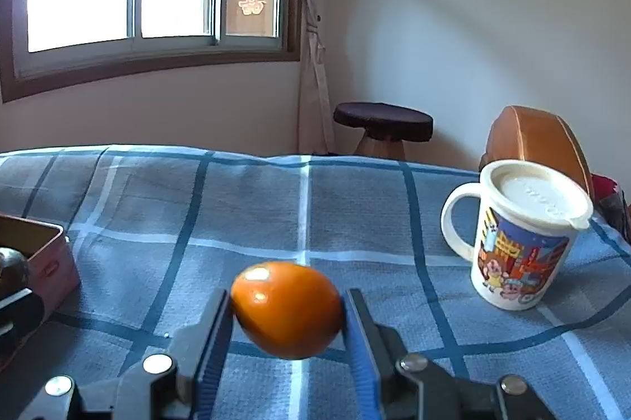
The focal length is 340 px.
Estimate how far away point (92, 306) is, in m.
0.22
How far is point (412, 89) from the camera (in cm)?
218.0
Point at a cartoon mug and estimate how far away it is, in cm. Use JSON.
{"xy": [534, 210], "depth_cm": 19.3}
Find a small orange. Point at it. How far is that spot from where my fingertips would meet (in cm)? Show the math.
Where the fingertips would meet: pixel (286, 305), depth: about 12.9 cm
Small orange: pixel (288, 307), depth: about 10.6 cm
Forward = object depth - fingertip depth = 10.6 - 12.9 = -2.3 cm
Right of the fingertips: about 0.0 cm
Down from the fingertips: about -0.6 cm
Total distance = sqrt(forward^2 + right^2 + down^2) = sqrt((-2.3)^2 + 0.0^2 + (-0.6)^2) = 2.4 cm
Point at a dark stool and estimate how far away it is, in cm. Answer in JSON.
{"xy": [388, 125], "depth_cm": 184.1}
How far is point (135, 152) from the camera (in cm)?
35.6
